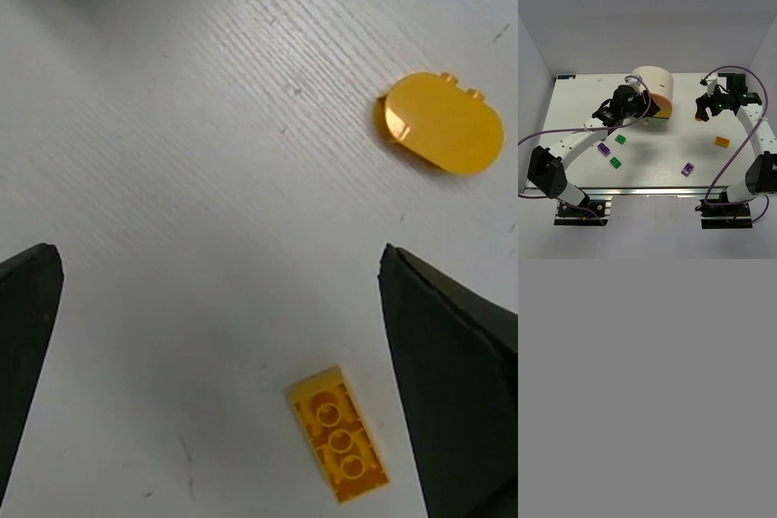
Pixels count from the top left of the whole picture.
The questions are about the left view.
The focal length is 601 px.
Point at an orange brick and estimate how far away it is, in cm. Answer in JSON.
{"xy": [336, 449], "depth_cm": 32.2}
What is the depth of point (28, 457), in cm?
35.0
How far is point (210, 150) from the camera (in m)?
0.334
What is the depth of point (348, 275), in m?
0.337
